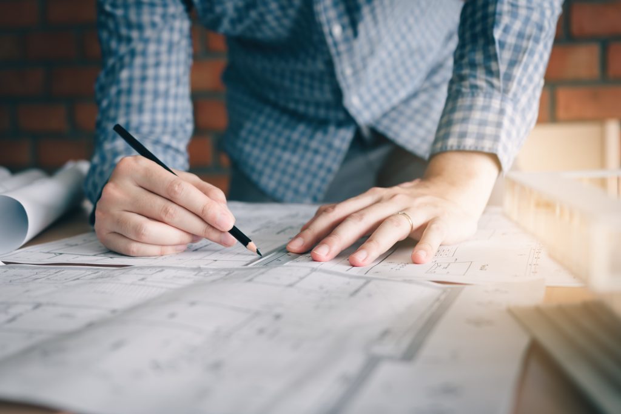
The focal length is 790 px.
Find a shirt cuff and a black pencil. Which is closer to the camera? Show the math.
Shirt cuff: at (483, 126), depth ≈ 83.6 cm
Black pencil: at (163, 165), depth ≈ 75.1 cm
Compare the depths: 75.1 < 83.6
Answer: black pencil
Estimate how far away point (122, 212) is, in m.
0.75
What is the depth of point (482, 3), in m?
0.88
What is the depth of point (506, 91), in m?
0.86
